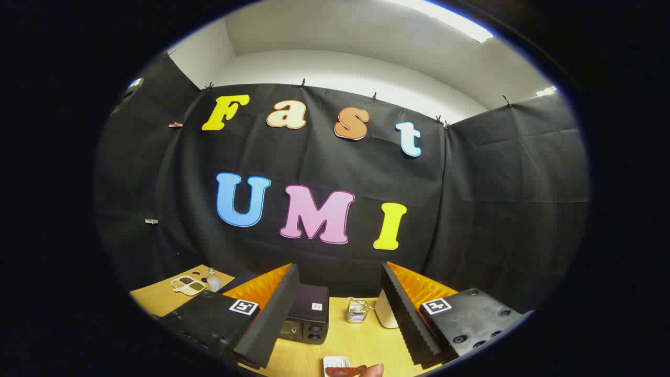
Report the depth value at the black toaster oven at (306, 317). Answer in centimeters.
33.0
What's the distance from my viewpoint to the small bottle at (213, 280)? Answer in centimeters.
43.1
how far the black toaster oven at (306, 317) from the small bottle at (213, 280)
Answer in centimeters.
40.1
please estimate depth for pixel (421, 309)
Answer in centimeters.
6.3
